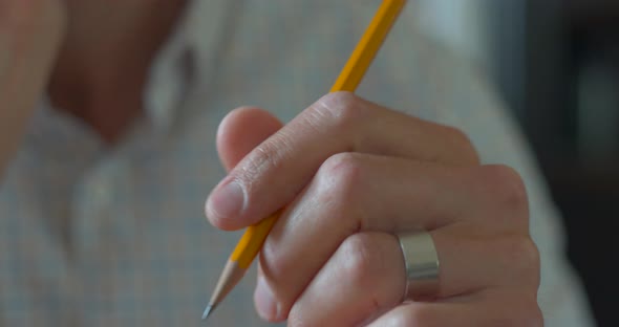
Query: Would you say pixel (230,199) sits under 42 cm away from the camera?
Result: Yes
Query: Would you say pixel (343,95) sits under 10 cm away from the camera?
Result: No
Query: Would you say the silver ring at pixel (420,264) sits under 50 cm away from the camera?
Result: Yes
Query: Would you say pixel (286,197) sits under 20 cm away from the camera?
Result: No
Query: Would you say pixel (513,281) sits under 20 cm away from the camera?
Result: No
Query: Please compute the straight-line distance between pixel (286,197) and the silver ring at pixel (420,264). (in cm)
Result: Approximately 4.4 cm
